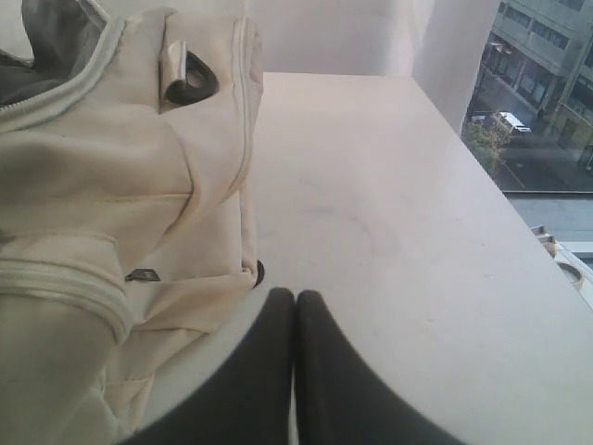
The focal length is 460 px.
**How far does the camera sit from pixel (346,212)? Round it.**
42 cm

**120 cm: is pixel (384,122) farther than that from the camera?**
no

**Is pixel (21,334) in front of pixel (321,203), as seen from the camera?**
yes

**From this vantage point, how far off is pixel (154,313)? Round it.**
28 cm

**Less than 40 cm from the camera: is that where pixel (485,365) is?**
yes

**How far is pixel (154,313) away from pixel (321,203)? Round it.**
20 cm

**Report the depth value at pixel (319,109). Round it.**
61 cm

